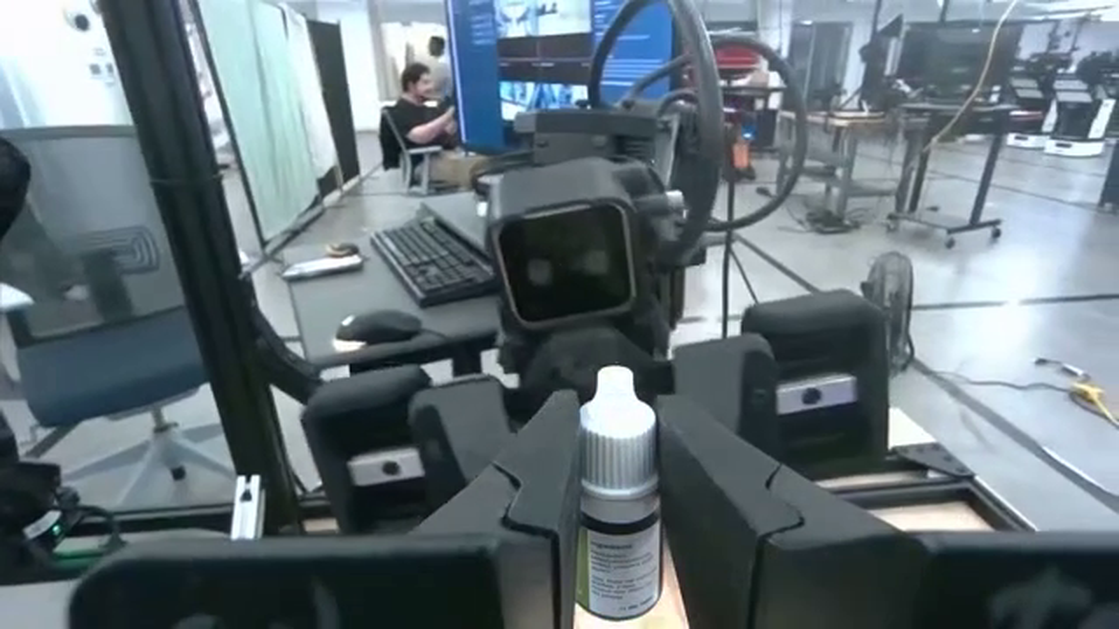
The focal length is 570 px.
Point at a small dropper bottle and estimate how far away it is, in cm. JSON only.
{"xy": [619, 532], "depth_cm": 10.1}
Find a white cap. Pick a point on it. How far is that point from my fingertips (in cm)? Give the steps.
Where the fingertips would meet: pixel (616, 413), depth ≈ 10.9 cm
White cap: pixel (616, 416), depth ≈ 9.9 cm
Forward = object depth − fingertip depth = 9.9 − 10.9 = -1.0 cm
Right of the fingertips ≈ -0.1 cm
Down from the fingertips ≈ -0.1 cm
Distance = √(forward² + right² + down²) = √((-1.0)² + (-0.1)² + (-0.1)²) = 1.0 cm
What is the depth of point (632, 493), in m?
0.099
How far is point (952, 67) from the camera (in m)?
4.049
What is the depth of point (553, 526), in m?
0.061
